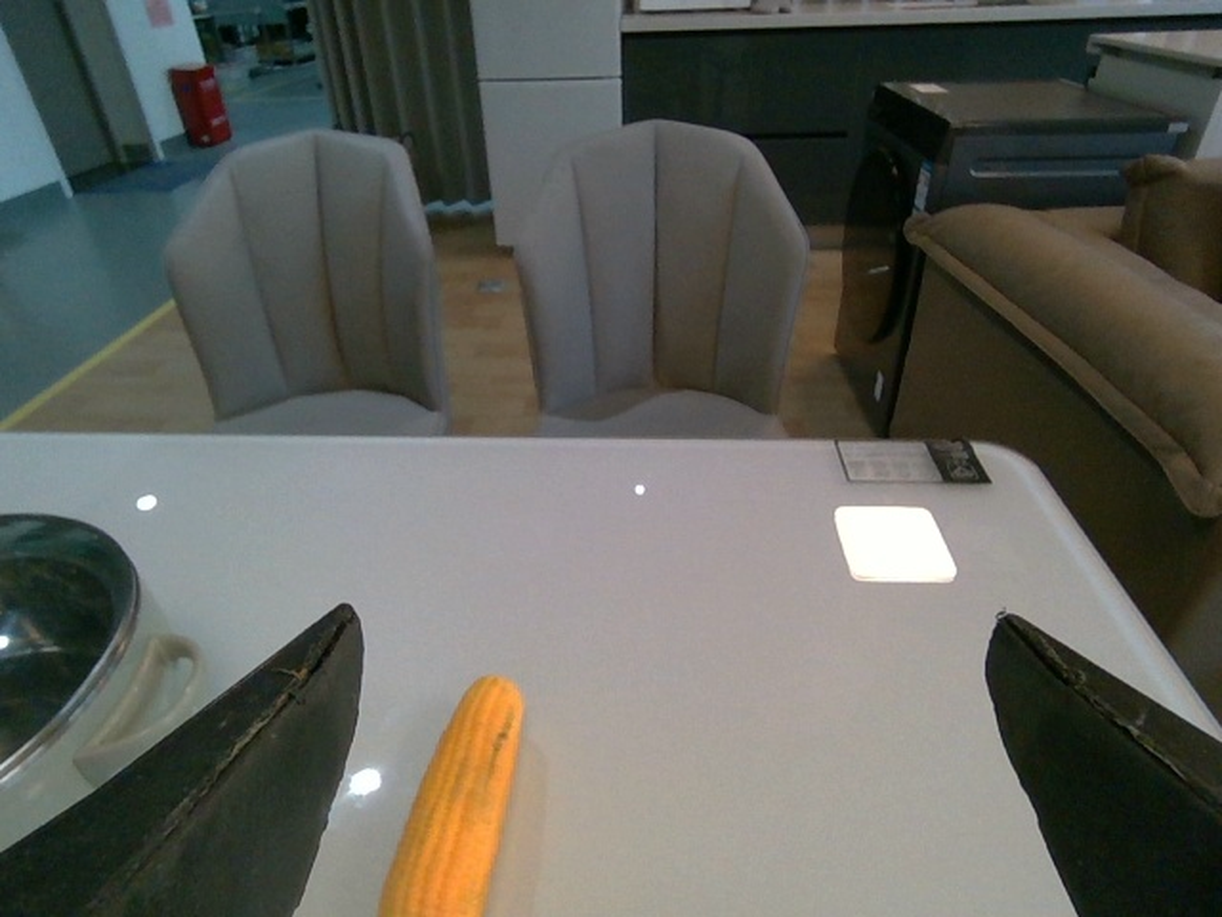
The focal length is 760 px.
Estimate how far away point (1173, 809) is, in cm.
7.1
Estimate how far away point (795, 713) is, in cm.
50.8
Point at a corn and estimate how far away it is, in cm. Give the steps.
Position in the image: (461, 805)
Edge pixels: (419, 791), (506, 812)
Size in pixels = sqrt((506 - 419)^2 + (812 - 791)^2) = 89 px
Real size ≈ 4.6 cm
Distance = focal length * real size / size in pixels = 760 * 4.6 / 89 = 39.3 cm
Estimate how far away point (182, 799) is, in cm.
6.6
